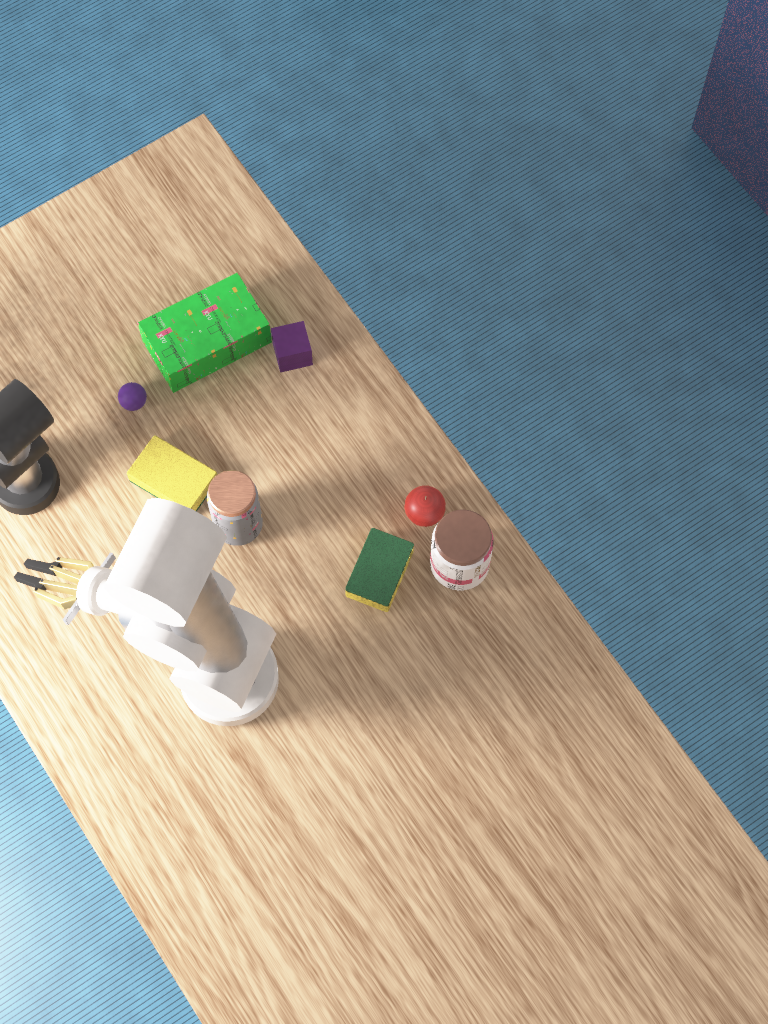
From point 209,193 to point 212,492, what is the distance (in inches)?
22.59

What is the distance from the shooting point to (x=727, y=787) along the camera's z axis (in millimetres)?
3250

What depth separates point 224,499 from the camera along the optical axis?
2456 millimetres

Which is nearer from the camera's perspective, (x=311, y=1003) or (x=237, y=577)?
(x=311, y=1003)

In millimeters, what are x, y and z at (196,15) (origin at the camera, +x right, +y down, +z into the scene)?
(-410, -1086, 3861)

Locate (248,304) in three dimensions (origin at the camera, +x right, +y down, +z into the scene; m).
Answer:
(-0.203, -0.310, 2.639)

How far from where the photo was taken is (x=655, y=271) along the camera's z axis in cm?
363.5

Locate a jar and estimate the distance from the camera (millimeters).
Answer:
[235, 506], 2452 millimeters

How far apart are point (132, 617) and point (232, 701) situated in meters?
0.20

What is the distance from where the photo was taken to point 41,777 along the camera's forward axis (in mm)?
3254

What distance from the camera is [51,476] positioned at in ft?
8.43

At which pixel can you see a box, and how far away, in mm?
(205, 332), 2622 mm

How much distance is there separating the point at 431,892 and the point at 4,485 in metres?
0.81

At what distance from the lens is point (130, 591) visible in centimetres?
203.6

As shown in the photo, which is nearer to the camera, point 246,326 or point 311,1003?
point 311,1003

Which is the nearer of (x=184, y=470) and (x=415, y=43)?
(x=184, y=470)

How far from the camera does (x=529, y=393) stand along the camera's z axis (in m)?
3.54

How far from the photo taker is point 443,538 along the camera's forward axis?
8.036 ft

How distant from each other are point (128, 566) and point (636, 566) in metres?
1.58
